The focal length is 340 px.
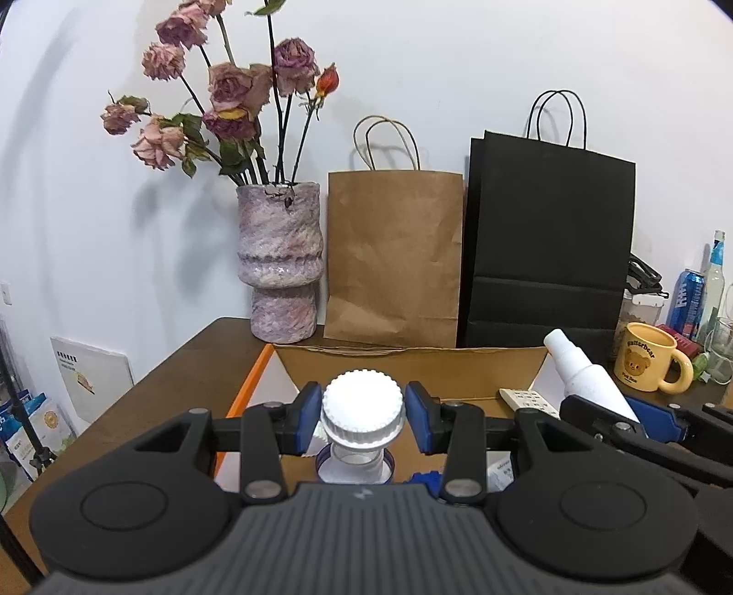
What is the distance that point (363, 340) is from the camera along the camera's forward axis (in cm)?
53.3

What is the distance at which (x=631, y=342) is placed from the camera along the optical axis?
0.396m

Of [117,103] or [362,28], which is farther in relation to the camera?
[362,28]

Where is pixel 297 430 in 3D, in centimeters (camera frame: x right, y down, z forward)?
(-2.1, 3.8, 9.9)

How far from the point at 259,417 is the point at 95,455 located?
31.9 cm

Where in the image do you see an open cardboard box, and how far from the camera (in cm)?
[412, 362], 37.3 cm

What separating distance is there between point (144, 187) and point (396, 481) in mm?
718

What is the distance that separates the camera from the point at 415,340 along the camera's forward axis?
516 millimetres

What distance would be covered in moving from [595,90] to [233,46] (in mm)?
670

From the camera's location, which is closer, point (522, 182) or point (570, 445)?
point (570, 445)

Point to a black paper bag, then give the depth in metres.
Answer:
(550, 238), 0.421 metres

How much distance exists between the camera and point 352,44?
0.455 metres

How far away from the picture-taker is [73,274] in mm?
687

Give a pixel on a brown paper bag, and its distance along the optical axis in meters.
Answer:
(394,256), 0.502 meters

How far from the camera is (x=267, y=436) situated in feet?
0.267

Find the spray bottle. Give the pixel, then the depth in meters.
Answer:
(587,375), 0.150 meters

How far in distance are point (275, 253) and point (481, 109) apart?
40.1cm

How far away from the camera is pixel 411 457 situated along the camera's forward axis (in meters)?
0.303

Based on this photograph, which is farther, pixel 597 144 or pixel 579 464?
pixel 597 144

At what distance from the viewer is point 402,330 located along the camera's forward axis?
0.517 m

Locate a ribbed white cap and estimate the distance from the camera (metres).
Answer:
[363,408], 0.137 metres

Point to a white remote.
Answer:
[527, 401]

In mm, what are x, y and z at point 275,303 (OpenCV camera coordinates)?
(-135, -3, 503)
